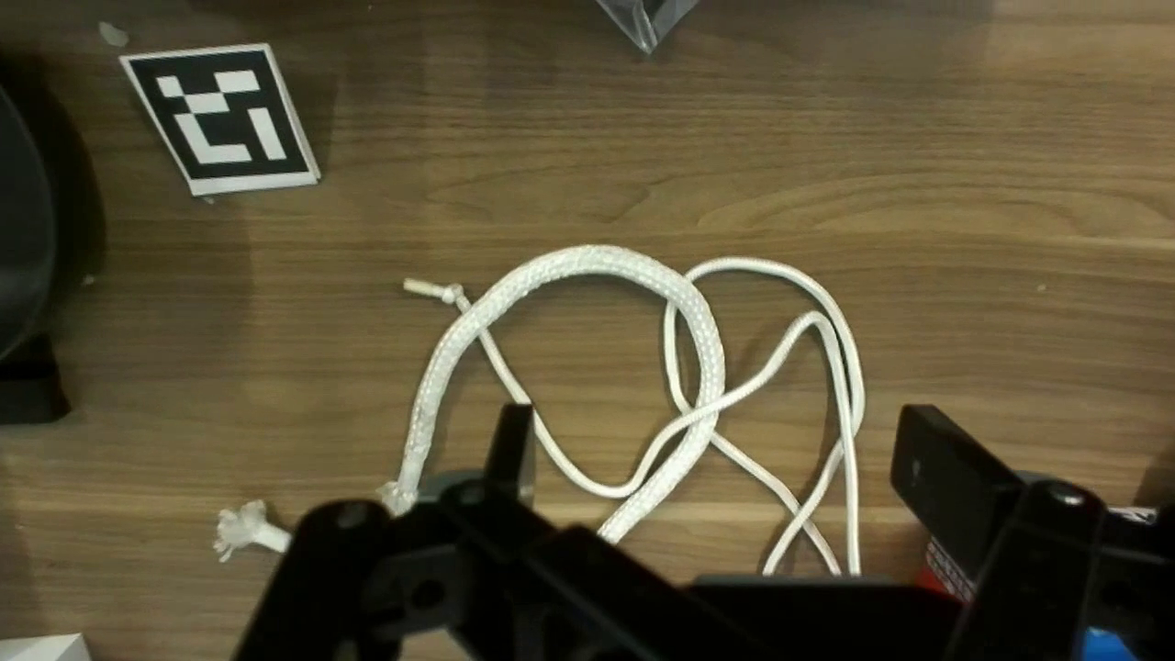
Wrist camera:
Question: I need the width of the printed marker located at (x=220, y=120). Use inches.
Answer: 2.6in.

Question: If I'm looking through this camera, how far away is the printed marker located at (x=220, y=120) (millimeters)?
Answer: 314mm.

